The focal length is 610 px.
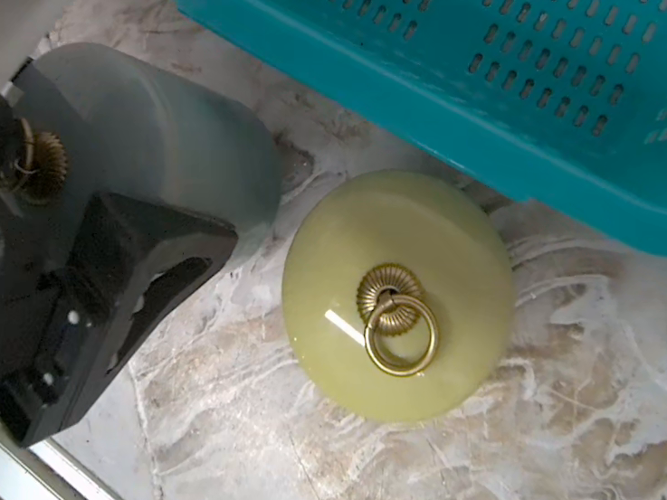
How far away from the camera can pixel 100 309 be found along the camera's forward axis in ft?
0.531

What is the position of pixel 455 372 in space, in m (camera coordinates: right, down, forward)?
(0.039, 0.036, 0.198)

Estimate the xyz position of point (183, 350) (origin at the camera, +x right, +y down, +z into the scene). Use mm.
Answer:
(-78, 47, 324)

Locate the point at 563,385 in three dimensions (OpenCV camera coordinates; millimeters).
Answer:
(103, 55, 277)

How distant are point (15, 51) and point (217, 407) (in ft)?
0.704

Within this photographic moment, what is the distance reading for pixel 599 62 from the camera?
27.3 centimetres

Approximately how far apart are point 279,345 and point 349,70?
15.3cm

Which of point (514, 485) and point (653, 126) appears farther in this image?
point (514, 485)

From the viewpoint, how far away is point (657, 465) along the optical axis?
0.266 metres

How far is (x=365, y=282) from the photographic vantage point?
203mm

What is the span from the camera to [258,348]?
0.313m

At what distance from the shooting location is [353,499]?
0.981 feet

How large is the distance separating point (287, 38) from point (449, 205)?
0.076m

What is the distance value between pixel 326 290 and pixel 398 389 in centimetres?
3.8

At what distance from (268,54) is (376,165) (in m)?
0.108

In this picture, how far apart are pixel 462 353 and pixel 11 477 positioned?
10.89 inches

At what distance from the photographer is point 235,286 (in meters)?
0.318

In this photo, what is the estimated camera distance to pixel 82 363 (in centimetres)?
16.6

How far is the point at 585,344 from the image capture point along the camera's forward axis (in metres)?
0.275
